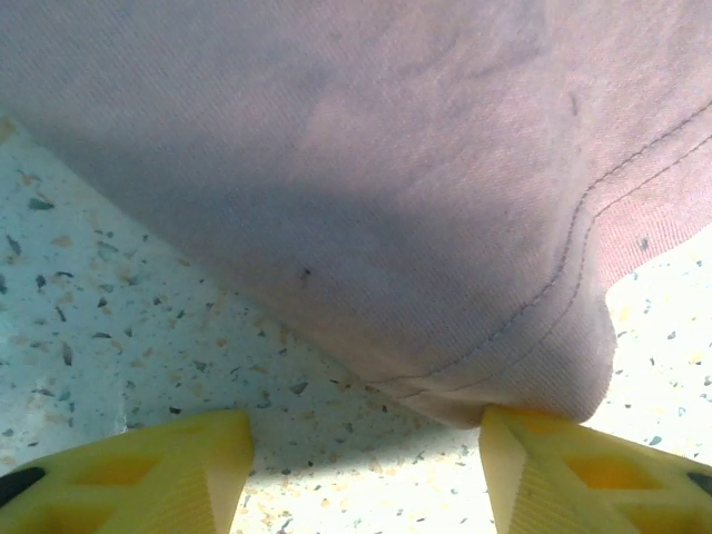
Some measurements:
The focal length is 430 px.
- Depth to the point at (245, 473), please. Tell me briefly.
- I'd say 9.6 cm.
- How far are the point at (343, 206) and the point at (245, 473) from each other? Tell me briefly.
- I get 6.3 cm.
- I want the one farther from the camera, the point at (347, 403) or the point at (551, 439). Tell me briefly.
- The point at (347, 403) is the more distant one.
